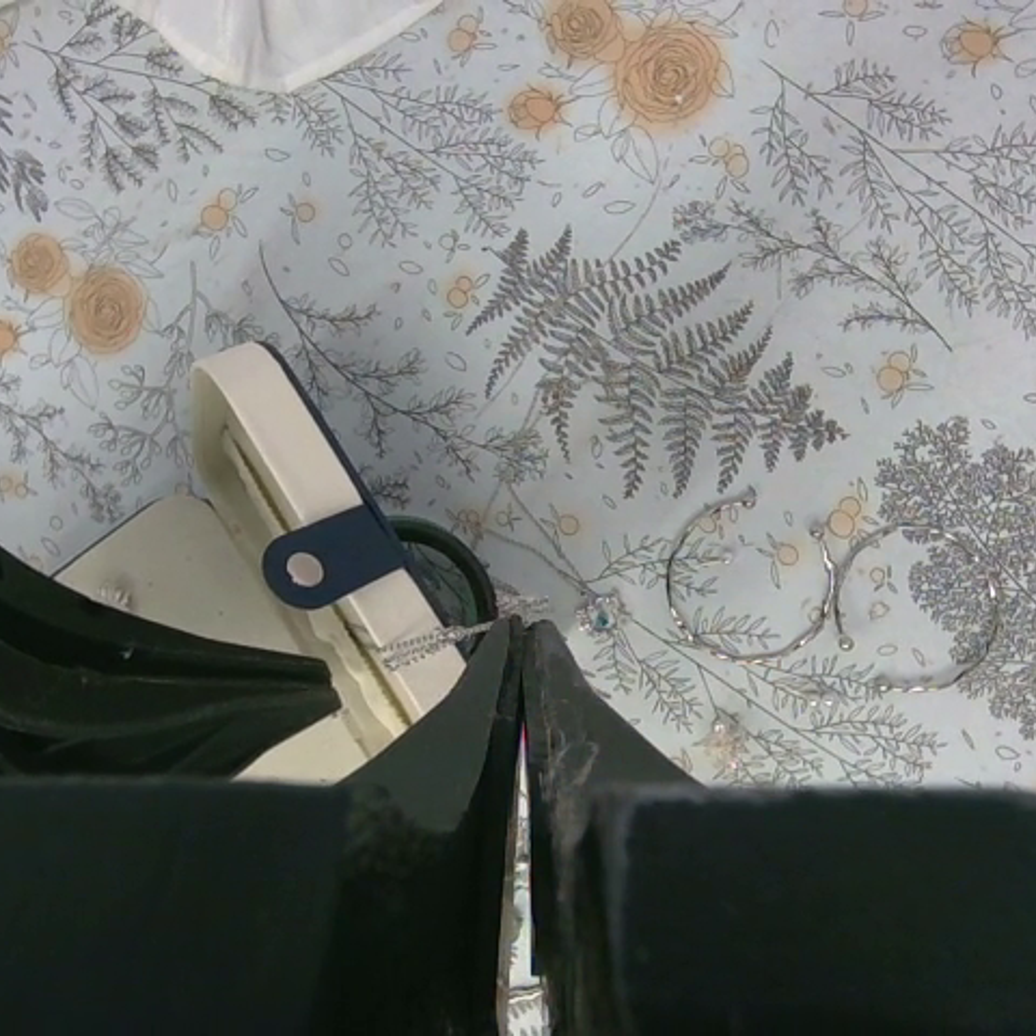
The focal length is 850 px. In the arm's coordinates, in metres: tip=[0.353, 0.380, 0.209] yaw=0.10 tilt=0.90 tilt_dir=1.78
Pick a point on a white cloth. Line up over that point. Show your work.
White cloth: at (260, 44)
Spot straight below the gripper: (601, 584)
Offset right in the picture ≈ -0.141 m
Offset up in the picture ≈ 0.229 m
Picture right, in the arm's axes = (cos(yaw), sin(yaw)) = (cos(0.10), sin(0.10)) = (0.995, 0.100)
Picture up, in the arm's axes = (-sin(yaw), cos(yaw)) = (-0.100, 0.995)
Move = offset right · picture right + offset up · picture up = -0.141 · (0.995, 0.100) + 0.229 · (-0.100, 0.995) = (-0.163, 0.214) m
New position = tip + move = (0.353, 0.380) + (-0.163, 0.214) = (0.190, 0.594) m
Distance to move = √((-0.163)² + 0.214²) = 0.269 m
Lined up before the move (within 0.02 m)? 0.269 ≥ 0.02, so no
